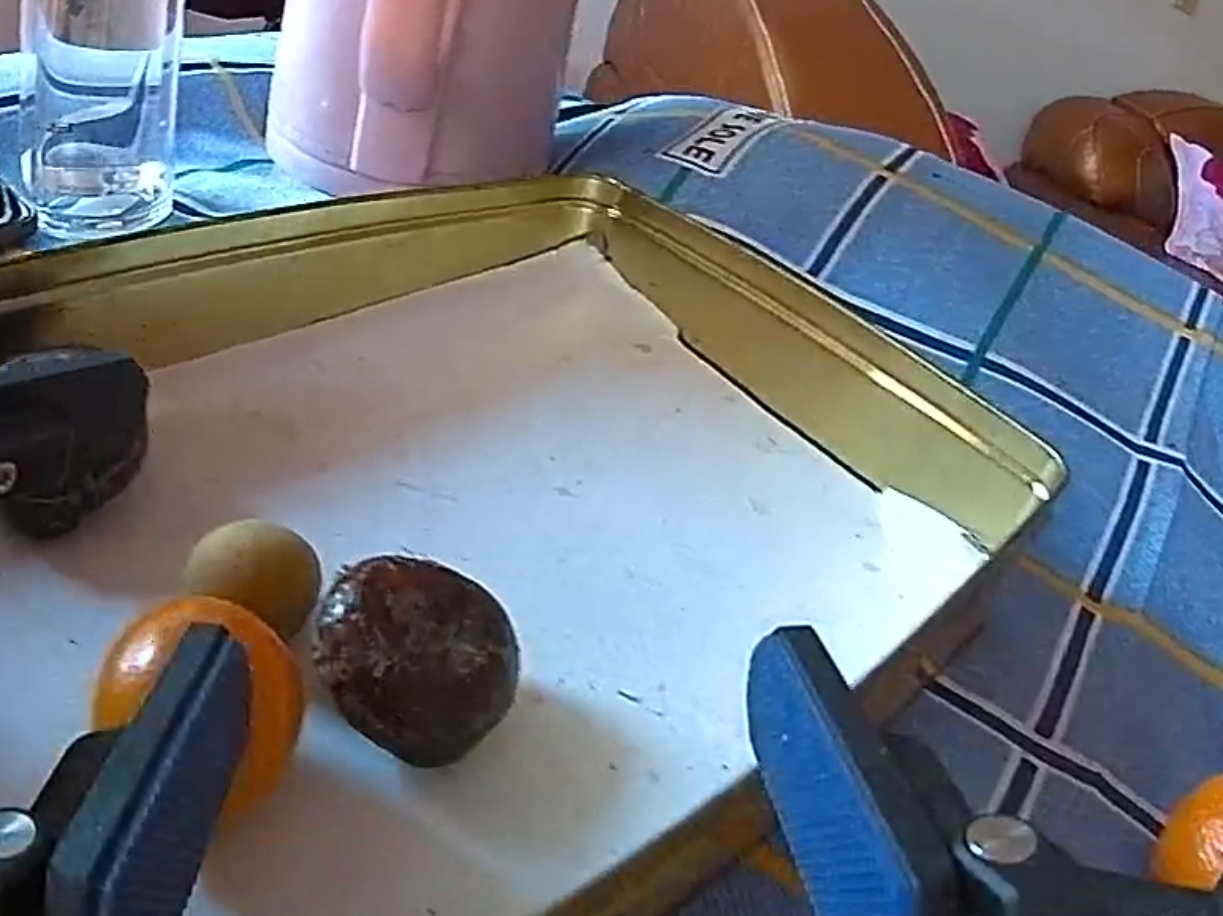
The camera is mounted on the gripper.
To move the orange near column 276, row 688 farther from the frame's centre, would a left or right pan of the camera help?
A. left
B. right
B.
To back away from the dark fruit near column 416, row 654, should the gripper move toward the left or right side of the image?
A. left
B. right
B.
